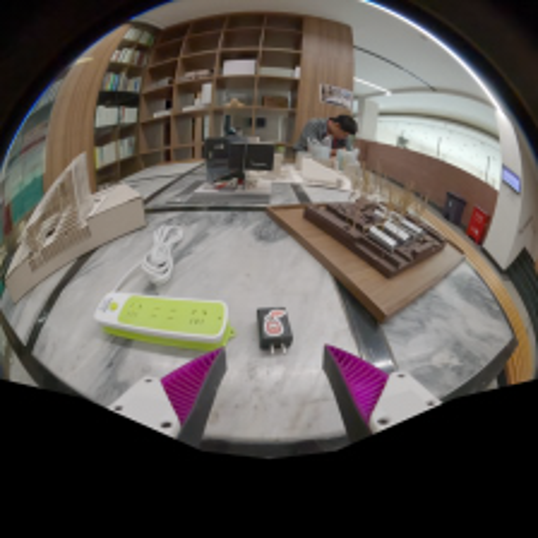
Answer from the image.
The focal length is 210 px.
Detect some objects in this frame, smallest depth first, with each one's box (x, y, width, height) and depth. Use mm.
1. green white power strip: [94, 291, 141, 60], 227 mm
2. black power adapter: [257, 307, 36, 46], 248 mm
3. brown wooden board: [267, 204, 197, 118], 324 mm

